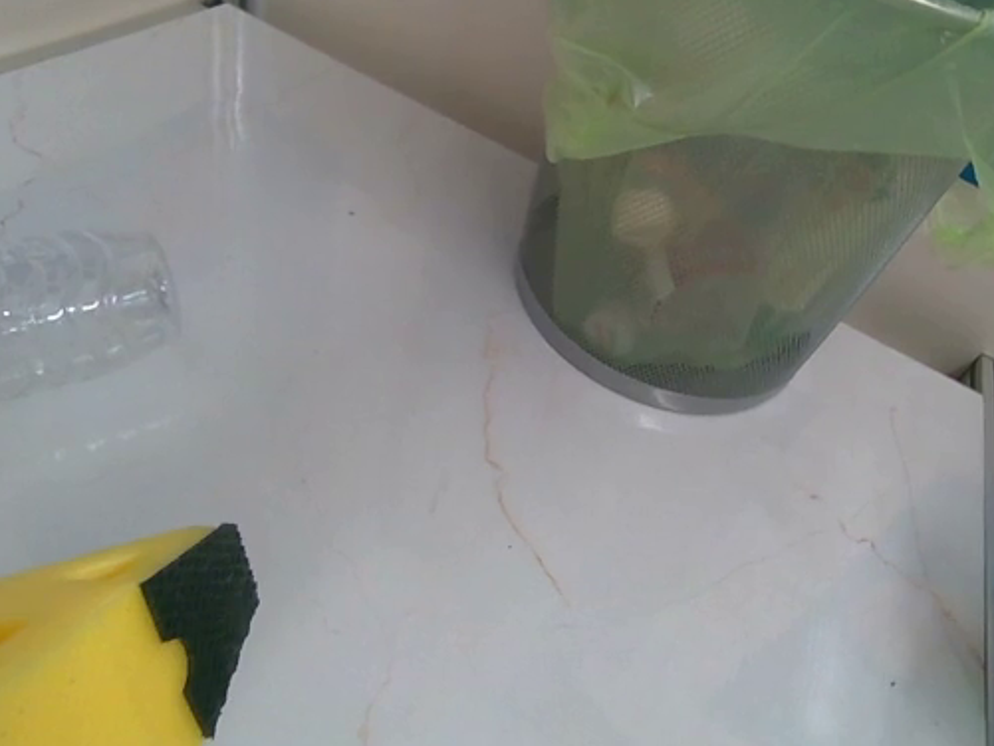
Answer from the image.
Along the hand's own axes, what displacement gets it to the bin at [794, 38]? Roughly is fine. It needs 7 centimetres right, 2 centimetres up and 25 centimetres forward.
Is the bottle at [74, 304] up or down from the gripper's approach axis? In the gripper frame, the vertical direction toward the bottle at [74, 304] is down.
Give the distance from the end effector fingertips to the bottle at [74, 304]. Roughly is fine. That's about 35 centimetres.
